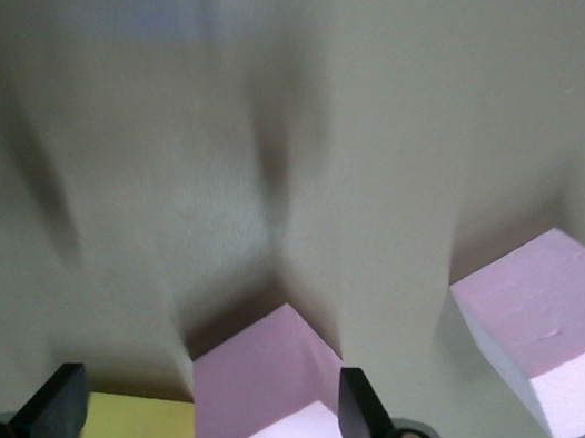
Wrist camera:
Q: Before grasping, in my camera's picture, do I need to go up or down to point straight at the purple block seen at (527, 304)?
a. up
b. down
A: a
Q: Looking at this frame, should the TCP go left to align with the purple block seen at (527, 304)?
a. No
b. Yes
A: a
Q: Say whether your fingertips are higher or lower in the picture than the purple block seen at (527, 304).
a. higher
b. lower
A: b
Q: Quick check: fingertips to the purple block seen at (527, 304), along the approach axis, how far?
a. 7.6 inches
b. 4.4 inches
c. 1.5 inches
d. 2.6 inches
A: c
